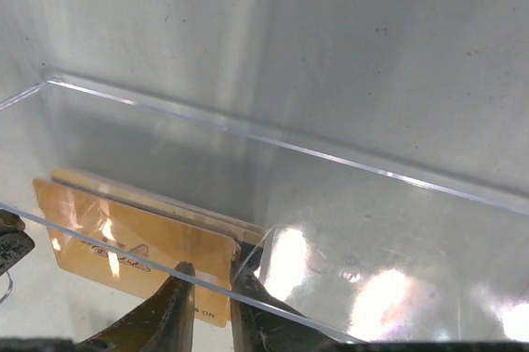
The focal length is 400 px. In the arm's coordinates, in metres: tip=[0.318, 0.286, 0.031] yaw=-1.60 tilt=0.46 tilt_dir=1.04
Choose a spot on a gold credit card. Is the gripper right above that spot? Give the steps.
Gold credit card: pixel (148, 234)
Spot straight below the gripper: (211, 270)
Gap right in the picture ≈ -0.024 m
Gap up in the picture ≈ 0.011 m
Picture right, in the arm's axes = (cos(yaw), sin(yaw)) = (cos(-1.60), sin(-1.60)) = (-0.029, -1.000)
Picture up, in the arm's axes = (-sin(yaw), cos(yaw)) = (1.000, -0.029)
Move = gap right × picture right + gap up × picture up = -0.024 × (-0.029, -1.000) + 0.011 × (1.000, -0.029) = (0.012, 0.024) m
Goal = tip + move = (0.318, 0.286) + (0.012, 0.024) = (0.330, 0.310) m
Distance to move = √(0.012² + 0.024²) = 0.027 m
Lined up (within 0.02 m)? 0.027 ≥ 0.02, so no
